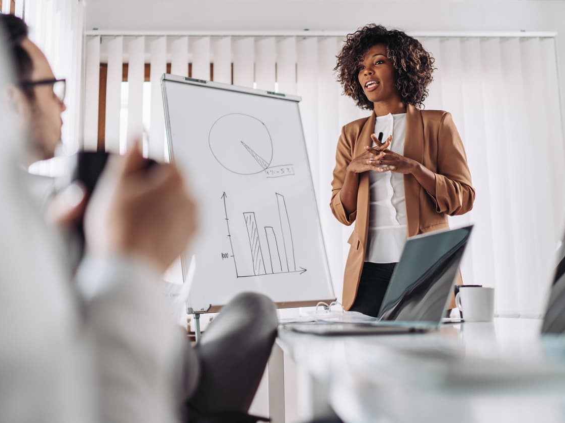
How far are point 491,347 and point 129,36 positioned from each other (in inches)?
121

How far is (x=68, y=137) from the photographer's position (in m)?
2.63

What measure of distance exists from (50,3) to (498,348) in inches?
101

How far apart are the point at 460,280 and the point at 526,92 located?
221 centimetres

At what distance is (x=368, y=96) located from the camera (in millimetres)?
1963

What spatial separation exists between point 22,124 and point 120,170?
232 millimetres

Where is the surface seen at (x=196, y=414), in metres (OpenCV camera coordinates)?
(-0.12, 0.28, 0.69)

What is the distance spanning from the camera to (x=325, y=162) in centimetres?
306

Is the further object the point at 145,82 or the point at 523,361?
the point at 145,82

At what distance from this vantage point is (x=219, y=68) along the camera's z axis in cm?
309

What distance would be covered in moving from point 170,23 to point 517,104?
90.0 inches

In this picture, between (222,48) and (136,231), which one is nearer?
(136,231)

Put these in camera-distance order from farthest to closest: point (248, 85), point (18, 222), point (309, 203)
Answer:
point (248, 85)
point (309, 203)
point (18, 222)

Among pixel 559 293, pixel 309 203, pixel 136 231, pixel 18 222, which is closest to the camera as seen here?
pixel 18 222

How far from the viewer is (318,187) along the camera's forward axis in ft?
9.96

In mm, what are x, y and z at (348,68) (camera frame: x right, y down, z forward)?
(278, -604, 2110)

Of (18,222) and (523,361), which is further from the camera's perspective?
(523,361)

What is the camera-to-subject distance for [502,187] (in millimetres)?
3143

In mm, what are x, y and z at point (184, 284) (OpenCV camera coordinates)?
(-299, 222, 1509)

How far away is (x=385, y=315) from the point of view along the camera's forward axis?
3.46 feet

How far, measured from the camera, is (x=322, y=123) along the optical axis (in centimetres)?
311

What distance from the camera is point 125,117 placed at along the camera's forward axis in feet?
9.95

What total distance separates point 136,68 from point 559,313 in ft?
9.50
